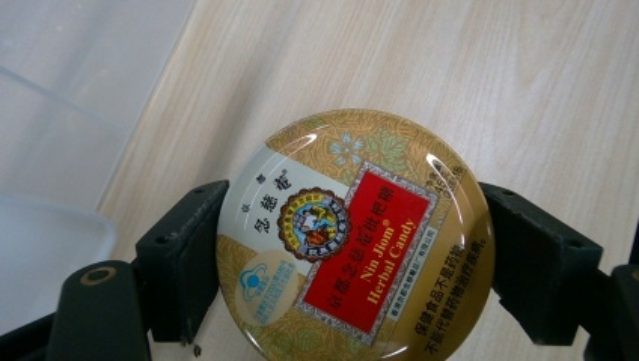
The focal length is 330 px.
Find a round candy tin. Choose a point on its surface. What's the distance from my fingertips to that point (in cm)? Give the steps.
Where the fingertips would meet: at (347, 202), depth ≈ 11.4 cm
Round candy tin: at (356, 244), depth ≈ 7.8 cm
Ahead = object depth - fingertip depth = 7.8 - 11.4 = -3.6 cm
Right of the fingertips ≈ -0.1 cm
Down from the fingertips ≈ 0.8 cm
Straight-line distance = √(ahead² + right² + down²) = √((-3.6)² + (-0.1)² + 0.8²) = 3.7 cm
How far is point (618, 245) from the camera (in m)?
0.15
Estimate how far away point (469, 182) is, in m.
0.08
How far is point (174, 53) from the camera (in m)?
0.15
